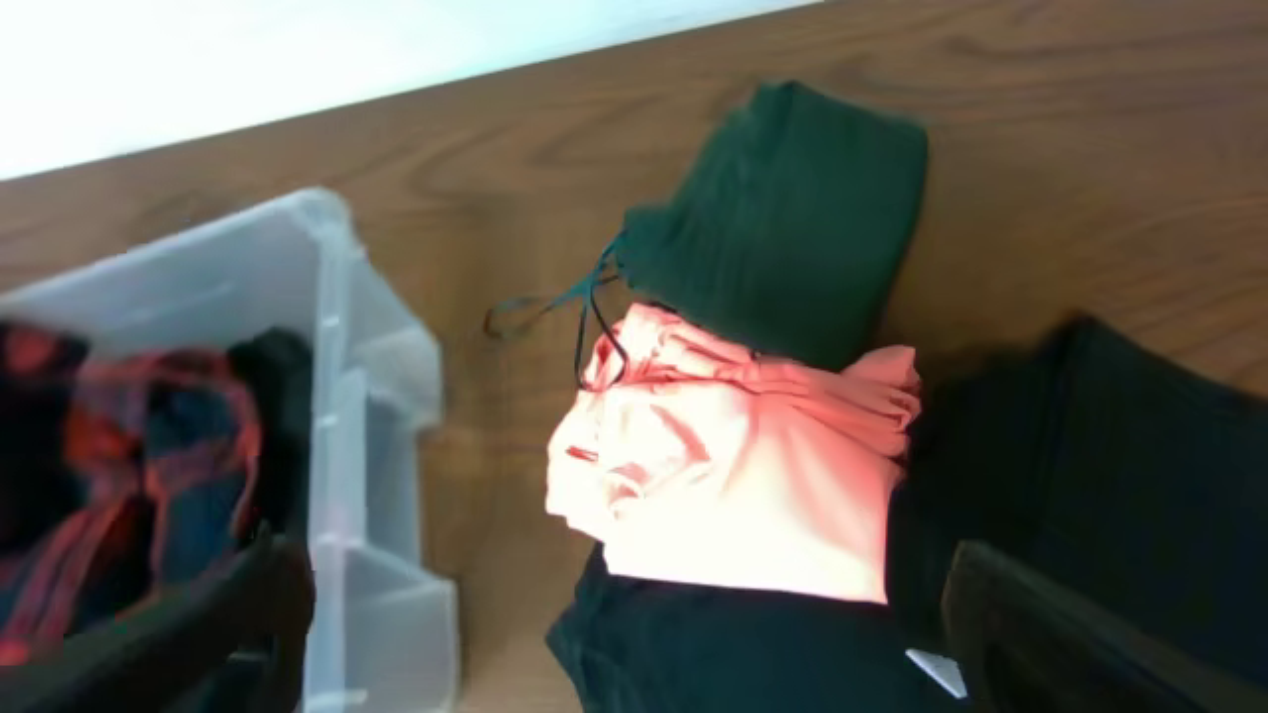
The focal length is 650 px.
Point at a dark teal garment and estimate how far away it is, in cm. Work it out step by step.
Pixel: (767, 250)
Opposite edges: (726, 338), (818, 93)
Span in the image = √((818 − 726)² + (338 − 93)²) = 262 px
Actual span ≈ 15.3 cm
Depth = focal length × actual span / span in the image = 650 × 15.3 / 262 = 38.0 cm
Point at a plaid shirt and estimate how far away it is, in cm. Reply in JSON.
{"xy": [129, 434], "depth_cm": 34.7}
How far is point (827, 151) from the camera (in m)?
0.361
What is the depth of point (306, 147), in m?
0.566
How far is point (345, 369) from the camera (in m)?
0.287
